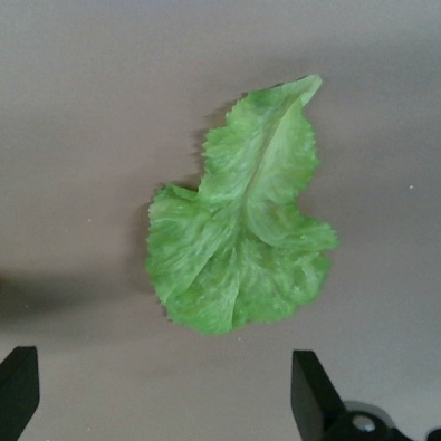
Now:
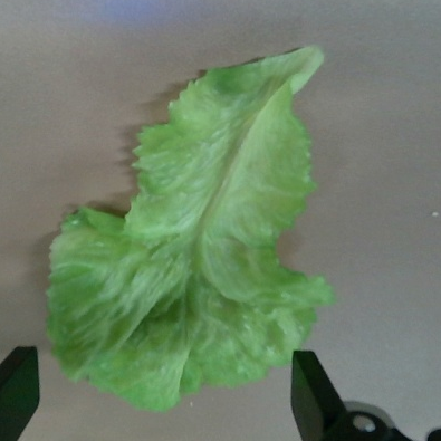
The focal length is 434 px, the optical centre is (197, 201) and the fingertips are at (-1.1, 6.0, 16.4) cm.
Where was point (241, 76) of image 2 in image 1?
[269, 95]
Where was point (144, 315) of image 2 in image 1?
[209, 256]
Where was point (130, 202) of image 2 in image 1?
[200, 178]
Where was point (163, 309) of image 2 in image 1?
[221, 254]
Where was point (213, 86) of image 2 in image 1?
[252, 102]
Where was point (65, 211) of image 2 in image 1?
[156, 188]
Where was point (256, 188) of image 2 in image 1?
[282, 166]
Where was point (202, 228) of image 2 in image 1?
[247, 196]
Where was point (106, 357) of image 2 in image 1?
[183, 290]
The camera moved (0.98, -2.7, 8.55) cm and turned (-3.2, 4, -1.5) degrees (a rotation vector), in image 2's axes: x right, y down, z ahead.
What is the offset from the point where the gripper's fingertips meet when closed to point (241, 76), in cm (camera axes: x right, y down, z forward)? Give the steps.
Match in image 1: (269, 95)
Lens distortion: small
With the camera's turn undone = (269, 95) rotated by (3.2, -4, 1.5) degrees = (242, 72)
Shift in y = 72 - 76 = -4 px, too small to triangulate
Depth ≈ 14.8 cm
Right of the camera = (x - centre x) · depth / focal length = (241 - 197) · 14.8 / 434 = 1.5 cm
Down from the camera = (y - centre y) · depth / focal length = (76 - 201) · 14.8 / 434 = -4.3 cm
Offset = (right, down, depth) - fingertips = (1.5, -4.3, 14.8) - (-1.1, 6.0, 16.4) = (2.6, -10.3, -1.6) cm
Between the fingers? no
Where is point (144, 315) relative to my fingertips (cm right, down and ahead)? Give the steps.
Match in image 1: (209, 256)
Lens distortion: small
With the camera's turn undone = (209, 256) rotated by (3.2, -4, 1.5) degrees = (178, 231)
Shift in y = 231 - 315 = -84 px
Pixels from centre = 231 - 201 = 30 px
Depth = (focal length · move down - pixels from centre · move ahead) / shift = (434 · (-2.7) - 30 · 8.55) / (-84) = (-1171.8 - 256.5) / (-84) = -1428.3 / (-84) = 17.0 cm
Right of the camera = (x - centre x) · depth / focal length = (144 - 197) · 17.0 / 434 = -2.1 cm
Down from the camera = (y - centre y) · depth / focal length = (315 - 201) · 17.0 / 434 = 4.5 cm
Offset = (right, down, depth) - fingertips = (-2.1, 4.5, 17.0) - (-1.1, 6.0, 16.4) = (-1.0, -1.5, 0.6) cm
Between the fingers? maybe
